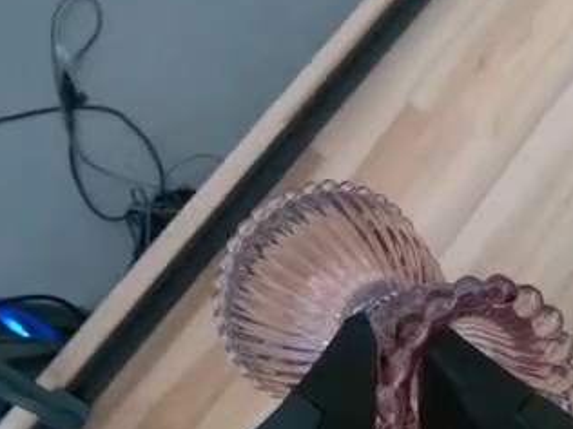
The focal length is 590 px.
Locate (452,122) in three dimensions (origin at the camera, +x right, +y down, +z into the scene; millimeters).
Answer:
(131, -72, 456)

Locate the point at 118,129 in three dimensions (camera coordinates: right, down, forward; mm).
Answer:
(-364, -185, 1348)

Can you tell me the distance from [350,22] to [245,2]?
3.311 feet

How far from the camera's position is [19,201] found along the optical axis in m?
1.319

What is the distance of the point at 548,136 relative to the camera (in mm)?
452

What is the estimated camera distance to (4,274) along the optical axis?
4.231ft

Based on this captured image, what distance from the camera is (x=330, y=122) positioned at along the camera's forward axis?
0.457m

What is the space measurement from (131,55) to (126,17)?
0.306ft

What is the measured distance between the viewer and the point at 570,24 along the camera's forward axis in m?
0.470

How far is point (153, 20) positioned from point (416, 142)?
1.096 meters

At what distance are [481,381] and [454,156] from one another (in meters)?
0.395

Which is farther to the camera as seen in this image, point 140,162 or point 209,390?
point 140,162

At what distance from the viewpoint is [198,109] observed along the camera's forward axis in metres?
1.354

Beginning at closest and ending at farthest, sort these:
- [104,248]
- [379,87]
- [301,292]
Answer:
[301,292], [379,87], [104,248]

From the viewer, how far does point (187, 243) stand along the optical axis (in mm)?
425

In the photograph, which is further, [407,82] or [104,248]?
[104,248]

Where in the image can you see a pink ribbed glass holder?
[359, 306]

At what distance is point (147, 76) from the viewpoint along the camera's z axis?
1.372m
